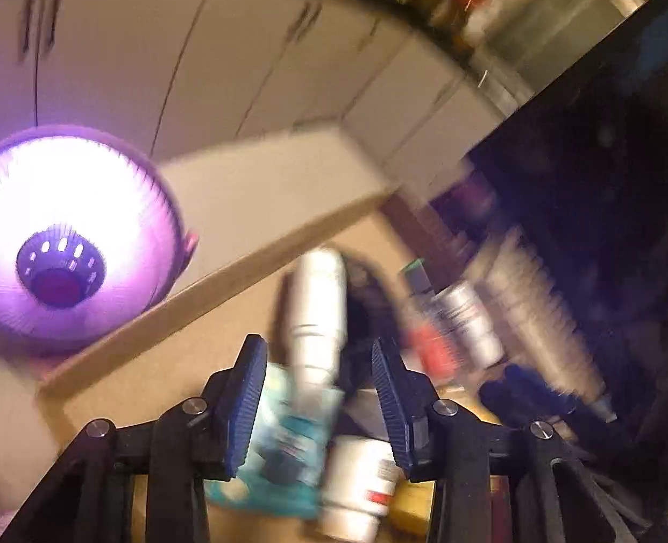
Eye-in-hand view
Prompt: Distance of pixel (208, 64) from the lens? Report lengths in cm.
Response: It's about 75.1 centimeters away.

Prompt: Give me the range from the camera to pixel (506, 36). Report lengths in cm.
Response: Estimated at 151.7 centimeters.

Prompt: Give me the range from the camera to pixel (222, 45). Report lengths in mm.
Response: Its depth is about 716 millimeters.

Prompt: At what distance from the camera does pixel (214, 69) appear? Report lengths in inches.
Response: The camera is 30.9 inches from pixel (214, 69).

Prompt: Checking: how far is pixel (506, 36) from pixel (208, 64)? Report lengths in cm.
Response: Somewhere around 188.6 centimeters.

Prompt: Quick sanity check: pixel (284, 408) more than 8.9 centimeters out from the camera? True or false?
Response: True.

